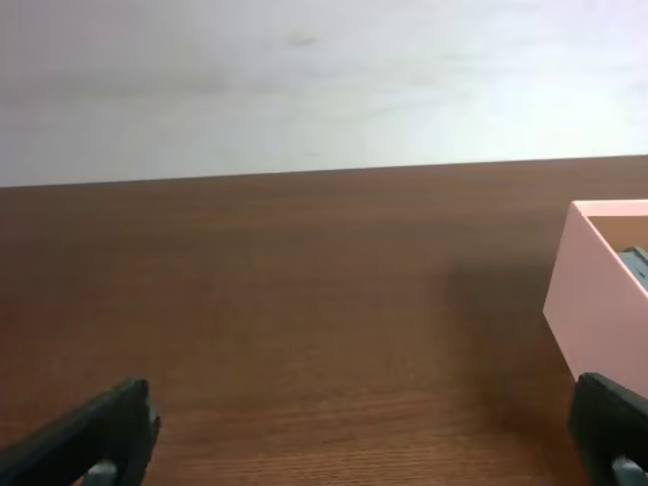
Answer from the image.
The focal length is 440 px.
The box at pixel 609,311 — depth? Looks like 24.1 cm.
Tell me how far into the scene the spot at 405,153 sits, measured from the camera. 60.9 cm, roughly.
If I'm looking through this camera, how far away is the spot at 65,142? The camera is 62.2 cm from the spot at 65,142.
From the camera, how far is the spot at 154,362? 34.6 cm from the camera.
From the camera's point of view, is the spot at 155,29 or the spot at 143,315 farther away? Looks like the spot at 155,29.
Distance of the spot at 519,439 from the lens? About 25.9 cm from the camera.
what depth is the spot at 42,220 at 56.5 cm, roughly.
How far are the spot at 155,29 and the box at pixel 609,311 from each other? 56.1 cm or so.
